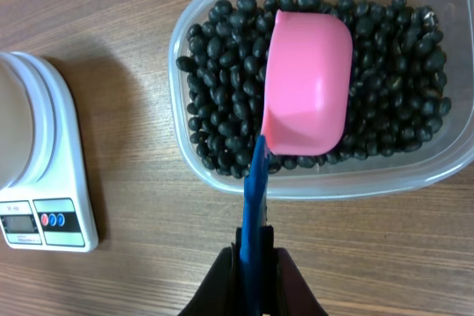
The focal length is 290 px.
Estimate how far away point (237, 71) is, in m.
0.154
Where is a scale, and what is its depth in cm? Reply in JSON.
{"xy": [43, 205], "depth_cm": 30.7}
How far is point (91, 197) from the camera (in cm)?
30.9
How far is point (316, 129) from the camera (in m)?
0.133
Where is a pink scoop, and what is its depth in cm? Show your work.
Position in the image: (310, 49)
Edge pixels: (266, 81), (347, 88)
Apparent size = √((347 - 266)² + (88 - 81)²) = 81 px
Physical size ≈ 3.7 cm
Distance = focal length · physical size / apparent size = 290 · 3.7 / 81 = 13.2 cm
